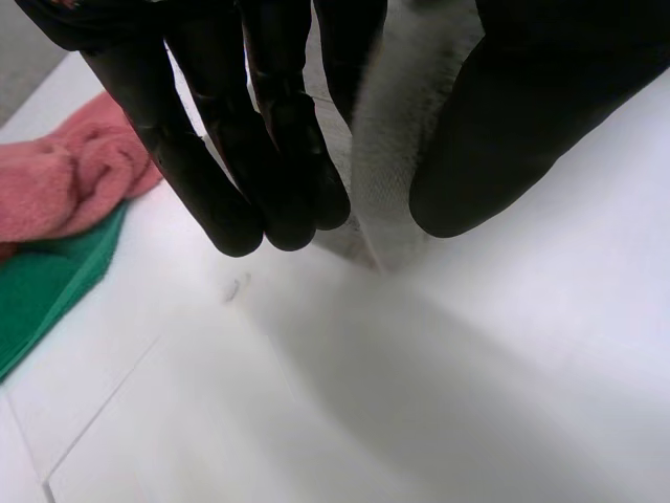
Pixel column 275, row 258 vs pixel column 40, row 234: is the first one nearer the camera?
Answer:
yes
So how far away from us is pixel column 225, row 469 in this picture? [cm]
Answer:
23.3
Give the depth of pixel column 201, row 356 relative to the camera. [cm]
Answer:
27.0
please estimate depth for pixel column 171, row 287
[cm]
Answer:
30.3
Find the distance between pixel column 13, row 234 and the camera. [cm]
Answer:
31.2
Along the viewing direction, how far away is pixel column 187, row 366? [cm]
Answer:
27.1
